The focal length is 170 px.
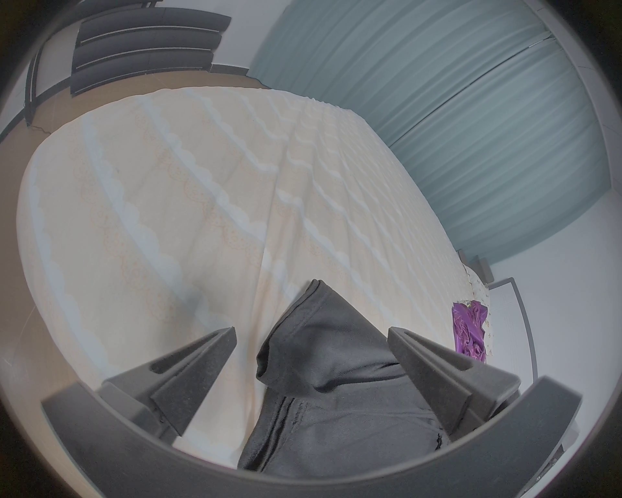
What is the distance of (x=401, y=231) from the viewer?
391 millimetres

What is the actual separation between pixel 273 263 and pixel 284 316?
0.155 ft

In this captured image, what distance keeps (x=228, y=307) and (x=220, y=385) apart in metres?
0.057

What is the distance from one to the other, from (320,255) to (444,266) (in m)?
0.700

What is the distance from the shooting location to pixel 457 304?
0.517m

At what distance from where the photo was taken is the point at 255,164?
187mm

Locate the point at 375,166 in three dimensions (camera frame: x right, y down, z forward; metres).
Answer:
(0.220, -0.274, 0.507)

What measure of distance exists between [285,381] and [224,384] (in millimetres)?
46

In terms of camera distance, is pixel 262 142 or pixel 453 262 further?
pixel 453 262

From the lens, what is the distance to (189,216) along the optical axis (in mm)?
119

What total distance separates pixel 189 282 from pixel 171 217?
0.055m

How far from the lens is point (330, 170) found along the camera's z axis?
29.4 centimetres

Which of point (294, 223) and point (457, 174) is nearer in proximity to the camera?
point (294, 223)

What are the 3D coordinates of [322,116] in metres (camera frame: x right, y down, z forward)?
(0.036, -0.395, 0.421)

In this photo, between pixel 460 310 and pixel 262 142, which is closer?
pixel 262 142

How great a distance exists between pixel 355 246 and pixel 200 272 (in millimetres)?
199

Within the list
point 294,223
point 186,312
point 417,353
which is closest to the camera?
point 417,353

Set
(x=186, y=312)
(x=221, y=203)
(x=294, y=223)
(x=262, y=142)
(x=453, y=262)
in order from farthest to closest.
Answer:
(x=453, y=262) > (x=262, y=142) > (x=294, y=223) > (x=221, y=203) > (x=186, y=312)

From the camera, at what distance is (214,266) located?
4.67 inches

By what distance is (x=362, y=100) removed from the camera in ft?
3.464

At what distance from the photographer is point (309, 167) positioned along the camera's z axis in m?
0.247

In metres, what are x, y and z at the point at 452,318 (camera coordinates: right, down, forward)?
(0.497, 0.243, 0.451)

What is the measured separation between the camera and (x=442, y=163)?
108.2cm
